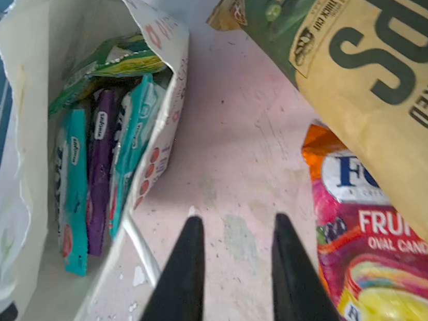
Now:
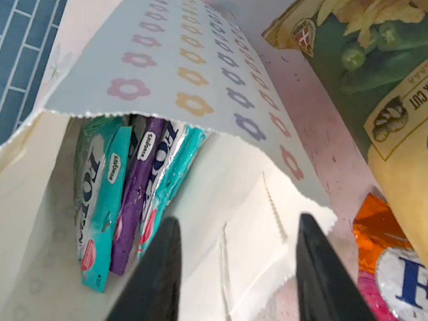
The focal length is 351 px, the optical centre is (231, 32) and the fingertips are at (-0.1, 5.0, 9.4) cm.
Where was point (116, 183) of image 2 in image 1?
[79, 164]
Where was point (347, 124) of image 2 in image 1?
[279, 65]
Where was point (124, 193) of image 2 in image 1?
[89, 174]
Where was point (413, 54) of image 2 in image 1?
out of view
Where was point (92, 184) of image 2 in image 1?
[60, 171]
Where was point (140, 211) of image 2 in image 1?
[106, 189]
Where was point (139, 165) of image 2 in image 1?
[98, 145]
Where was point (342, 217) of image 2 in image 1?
[295, 152]
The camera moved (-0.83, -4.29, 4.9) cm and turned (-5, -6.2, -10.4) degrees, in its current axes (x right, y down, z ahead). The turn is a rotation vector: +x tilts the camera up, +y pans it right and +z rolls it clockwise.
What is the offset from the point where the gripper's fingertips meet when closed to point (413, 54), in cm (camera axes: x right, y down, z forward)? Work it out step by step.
In image 1: out of view, so can't triangulate
Depth by eye ≈ 18.1 cm
Right of the camera = (x - centre x) * depth / focal length = (413 - 231) * 18.1 / 351 = 9.4 cm
Down from the camera = (y - centre y) * depth / focal length = (54 - 32) * 18.1 / 351 = 1.1 cm
Offset = (right, down, depth) - fingertips = (9.4, 1.1, 18.1) - (-0.1, 5.0, 9.4) = (9.5, -3.9, 8.7) cm
Between the fingers? no
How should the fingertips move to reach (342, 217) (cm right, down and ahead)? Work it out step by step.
In image 1: (295, 152)
Lens distortion: small
Without the rotation = (295, 152) rotated by (5, 6.2, 10.4) degrees = (313, 134)
Shift in y = 134 - 217 = -83 px
Pixels from centre = 134 - 32 = 102 px
Depth = (focal length * move down - pixels from centre * move ahead) / shift = (351 * (-4.29) - 102 * 4.9) / (-83) = (-1505.79 - 499.8) / (-83) = -2005.59 / (-83) = 24.2 cm
Right of the camera ≈ 7.7 cm
Down from the camera ≈ 12.0 cm
Offset = (right, down, depth) - fingertips = (7.7, 12.0, 24.2) - (-0.1, 5.0, 9.4) = (7.8, 7.0, 14.8) cm
Between the fingers? no
